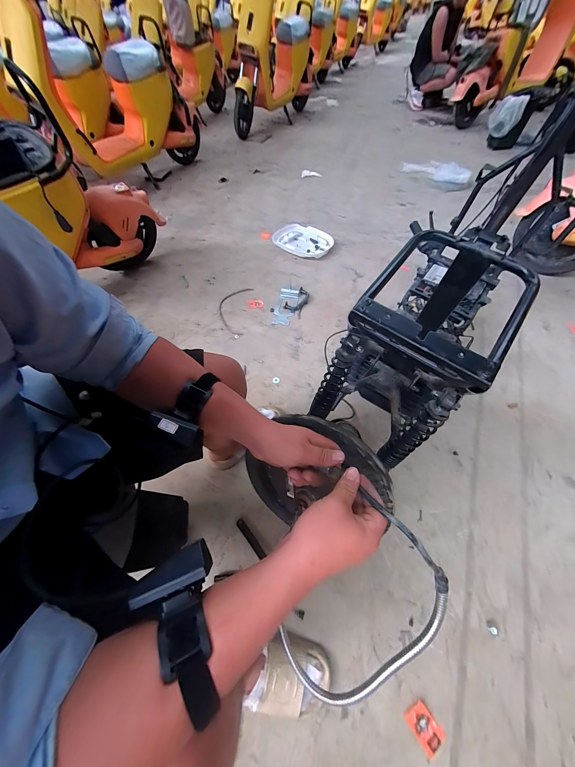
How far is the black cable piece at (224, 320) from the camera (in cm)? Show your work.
Opposite edges: (247, 288), (236, 337)
Actual size ≈ 25.1 cm
Size in the image = √((247 - 236)² + (337 - 288)²) = 50 px
Focal length ≈ 260 px
Depth = focal length × actual size / size in the image = 260 × 25.1 / 50 = 130.5 cm
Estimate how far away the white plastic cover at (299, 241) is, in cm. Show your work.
Opposite edges: (274, 232), (329, 251)
Actual size ≈ 34.9 cm
Size in the image = √((329 - 274)² + (251 - 232)²) = 58 px
Depth = focal length × actual size / size in the image = 260 × 34.9 / 58 = 156.4 cm
